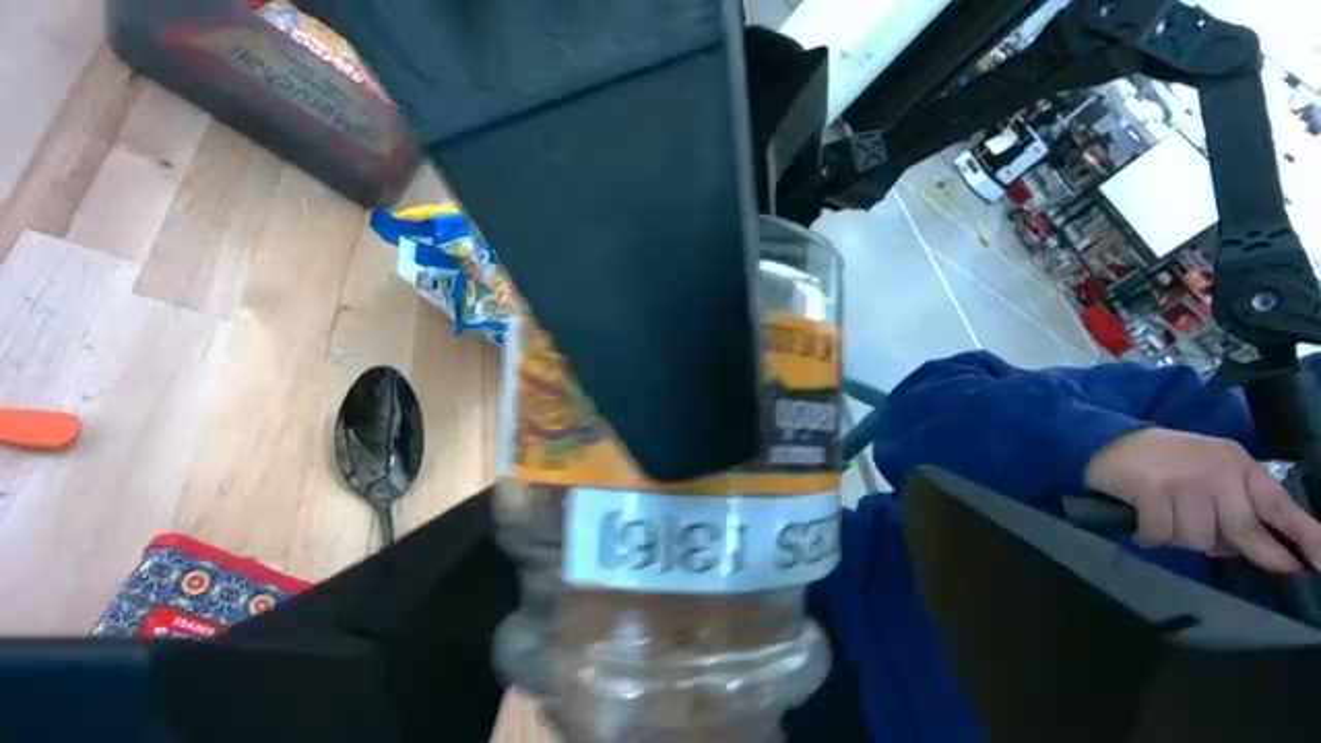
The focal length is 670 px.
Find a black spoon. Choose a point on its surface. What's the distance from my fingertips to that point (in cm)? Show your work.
Where the fingertips would meet: at (728, 494), depth ≈ 11.0 cm
Black spoon: at (378, 424), depth ≈ 32.8 cm
Forward = object depth - fingertip depth = 32.8 - 11.0 = 21.8 cm
Right of the fingertips ≈ -15.2 cm
Down from the fingertips ≈ 0.4 cm
Straight-line distance = sqrt(forward^2 + right^2 + down^2) = sqrt(21.8^2 + (-15.2)^2 + 0.4^2) = 26.6 cm
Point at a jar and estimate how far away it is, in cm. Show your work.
Location: (663, 642)
Opposite edges: (502, 479), (839, 479)
Apparent span = 839 - 502 = 337 px
Actual span ≈ 3.5 cm
Depth = focal length * actual span / apparent span = 670 * 3.5 / 337 = 7.0 cm
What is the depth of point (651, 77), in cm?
5.2
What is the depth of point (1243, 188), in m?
0.505
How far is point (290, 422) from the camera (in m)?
0.326
